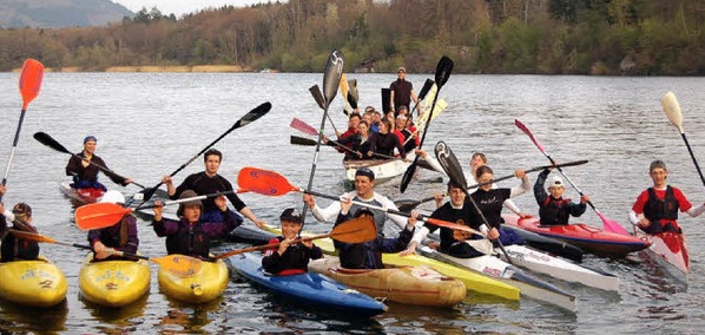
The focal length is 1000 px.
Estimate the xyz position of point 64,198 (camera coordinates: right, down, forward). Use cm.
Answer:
(-589, 64, 2045)

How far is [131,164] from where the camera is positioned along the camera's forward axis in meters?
28.2

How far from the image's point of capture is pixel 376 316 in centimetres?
1109

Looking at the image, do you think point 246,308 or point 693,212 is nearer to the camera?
point 246,308

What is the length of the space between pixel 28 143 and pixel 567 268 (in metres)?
24.8

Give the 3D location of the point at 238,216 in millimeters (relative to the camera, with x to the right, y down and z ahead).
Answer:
(-1677, 721, 14729)

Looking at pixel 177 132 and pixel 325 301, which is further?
pixel 177 132

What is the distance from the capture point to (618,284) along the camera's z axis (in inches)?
482

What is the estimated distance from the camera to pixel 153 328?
35.2 feet

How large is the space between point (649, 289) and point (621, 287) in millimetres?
334

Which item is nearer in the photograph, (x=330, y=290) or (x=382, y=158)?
(x=330, y=290)

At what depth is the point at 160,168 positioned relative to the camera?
27.4 meters

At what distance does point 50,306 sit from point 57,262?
294 centimetres

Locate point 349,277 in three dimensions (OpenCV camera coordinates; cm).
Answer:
(-3, 127, 1151)

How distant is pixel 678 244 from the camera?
13403 millimetres

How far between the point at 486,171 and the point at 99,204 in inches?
191

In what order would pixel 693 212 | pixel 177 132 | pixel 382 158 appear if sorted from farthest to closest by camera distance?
pixel 177 132 > pixel 382 158 > pixel 693 212

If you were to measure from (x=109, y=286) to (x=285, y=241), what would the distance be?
2015 millimetres

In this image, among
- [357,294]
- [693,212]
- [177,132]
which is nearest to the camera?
[357,294]

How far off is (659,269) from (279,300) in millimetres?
5392

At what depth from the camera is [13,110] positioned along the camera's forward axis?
51699 mm

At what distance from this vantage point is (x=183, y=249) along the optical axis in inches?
465

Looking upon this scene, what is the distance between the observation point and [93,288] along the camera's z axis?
11.1 m
